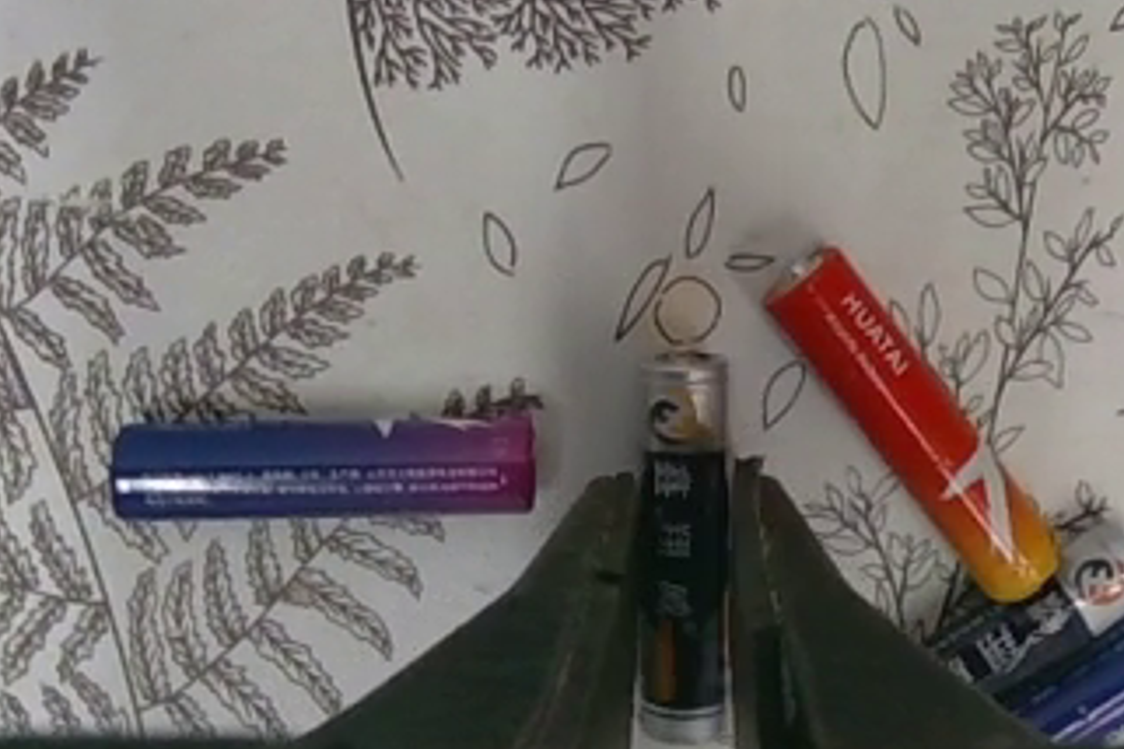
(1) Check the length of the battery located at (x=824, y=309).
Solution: The actual length of the battery located at (x=824, y=309) is close to 0.044m.
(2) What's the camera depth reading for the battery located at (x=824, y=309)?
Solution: In this image, the depth of the battery located at (x=824, y=309) is roughly 0.142m.
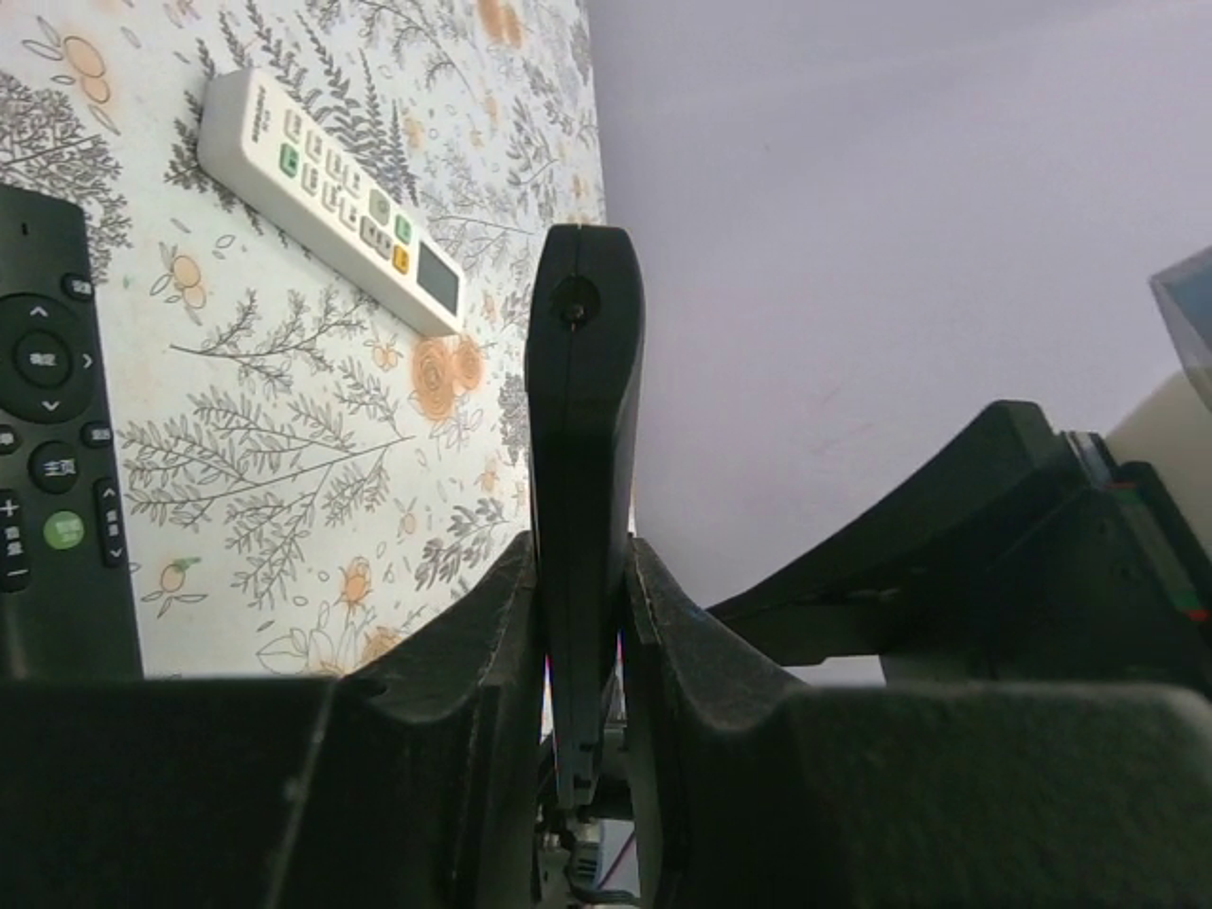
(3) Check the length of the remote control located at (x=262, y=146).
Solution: The actual length of the remote control located at (x=262, y=146) is close to 0.145m.
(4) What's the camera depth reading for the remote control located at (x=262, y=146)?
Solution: In this image, the depth of the remote control located at (x=262, y=146) is roughly 0.236m.
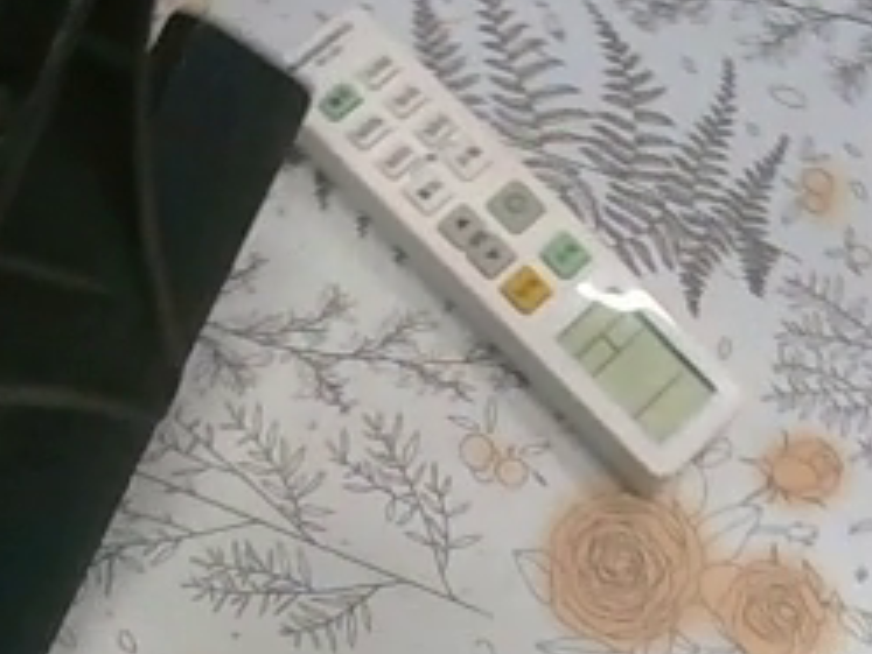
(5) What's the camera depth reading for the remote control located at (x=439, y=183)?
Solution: In this image, the depth of the remote control located at (x=439, y=183) is roughly 0.352m.
